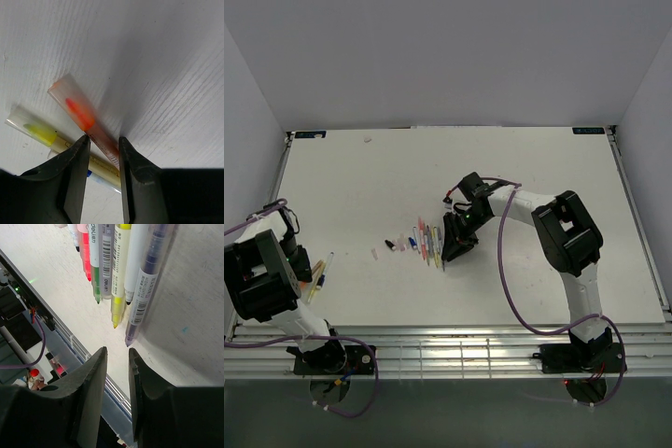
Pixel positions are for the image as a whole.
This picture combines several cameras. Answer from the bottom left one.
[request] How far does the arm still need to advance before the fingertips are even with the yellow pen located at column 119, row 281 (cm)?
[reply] The yellow pen located at column 119, row 281: 1.6 cm.
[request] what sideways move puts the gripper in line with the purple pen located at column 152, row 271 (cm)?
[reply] Estimate: 1.9 cm right.
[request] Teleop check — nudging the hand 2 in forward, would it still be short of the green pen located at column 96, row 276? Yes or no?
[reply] no
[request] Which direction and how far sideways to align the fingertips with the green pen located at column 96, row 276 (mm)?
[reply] Approximately 14 mm left.
